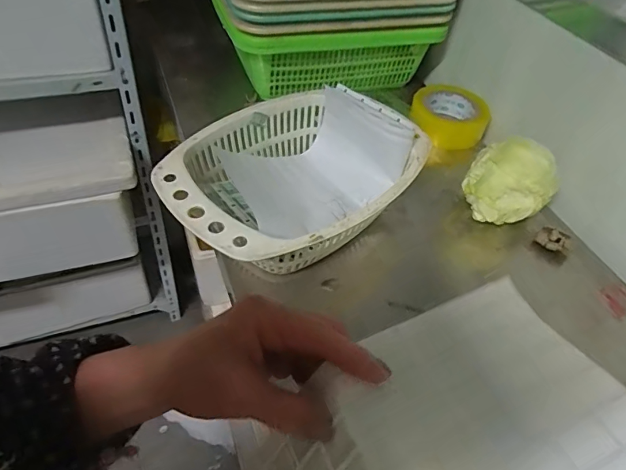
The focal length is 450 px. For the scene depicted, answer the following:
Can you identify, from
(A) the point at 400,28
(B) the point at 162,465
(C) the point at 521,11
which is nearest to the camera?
(C) the point at 521,11

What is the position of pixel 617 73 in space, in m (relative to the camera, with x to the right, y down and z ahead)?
(0.353, -0.187, 0.516)

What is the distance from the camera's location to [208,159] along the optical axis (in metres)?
0.536

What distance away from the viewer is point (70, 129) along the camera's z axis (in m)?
0.997

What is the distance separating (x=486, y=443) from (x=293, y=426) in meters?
0.103

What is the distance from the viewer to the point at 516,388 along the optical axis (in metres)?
0.250

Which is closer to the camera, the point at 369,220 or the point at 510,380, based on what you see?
the point at 510,380

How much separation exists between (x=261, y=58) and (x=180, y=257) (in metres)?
0.786

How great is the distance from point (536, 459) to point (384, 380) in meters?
0.083

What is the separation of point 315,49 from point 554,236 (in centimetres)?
42.5

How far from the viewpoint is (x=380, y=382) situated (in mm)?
253

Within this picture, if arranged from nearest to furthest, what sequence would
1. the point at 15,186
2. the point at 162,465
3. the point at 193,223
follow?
the point at 193,223 < the point at 15,186 < the point at 162,465

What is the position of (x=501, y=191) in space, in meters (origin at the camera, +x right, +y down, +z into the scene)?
(0.224, -0.051, 0.529)

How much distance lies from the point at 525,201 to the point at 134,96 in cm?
80.9

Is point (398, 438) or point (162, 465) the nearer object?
point (398, 438)

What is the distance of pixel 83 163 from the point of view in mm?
961

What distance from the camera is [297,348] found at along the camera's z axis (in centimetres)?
25.3

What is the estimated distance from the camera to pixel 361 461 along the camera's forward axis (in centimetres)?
22.9

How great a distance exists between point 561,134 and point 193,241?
2.412 ft

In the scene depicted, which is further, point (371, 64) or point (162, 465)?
point (162, 465)

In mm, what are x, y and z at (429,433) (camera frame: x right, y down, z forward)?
(61, 103, 231)

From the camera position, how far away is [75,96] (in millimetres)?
888

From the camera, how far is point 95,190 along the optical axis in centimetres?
91.9
